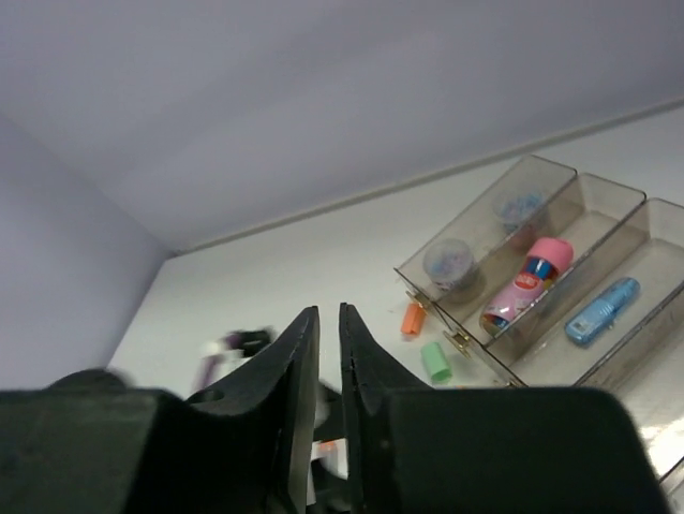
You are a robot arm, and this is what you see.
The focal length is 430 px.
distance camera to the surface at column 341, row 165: 30.1 in
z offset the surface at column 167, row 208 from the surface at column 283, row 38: 14.0 in
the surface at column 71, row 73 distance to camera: 28.4 in
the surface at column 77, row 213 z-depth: 35.3 in
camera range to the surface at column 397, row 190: 29.5 in
